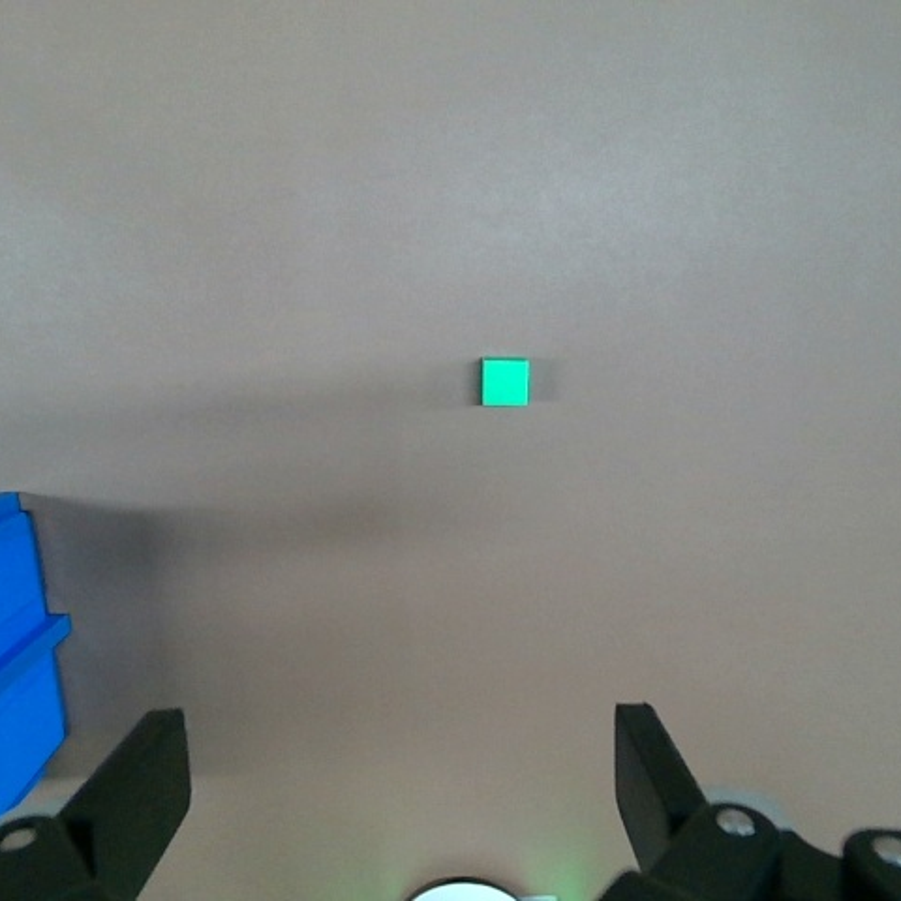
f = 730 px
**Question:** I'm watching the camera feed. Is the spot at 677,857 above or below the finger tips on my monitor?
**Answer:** below

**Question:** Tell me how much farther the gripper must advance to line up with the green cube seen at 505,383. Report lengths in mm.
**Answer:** about 406 millimeters

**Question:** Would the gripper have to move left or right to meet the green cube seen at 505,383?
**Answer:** right

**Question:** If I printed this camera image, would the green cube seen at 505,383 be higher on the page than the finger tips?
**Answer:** yes

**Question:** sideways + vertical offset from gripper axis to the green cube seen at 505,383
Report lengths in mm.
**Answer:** right by 56 millimeters; up by 67 millimeters

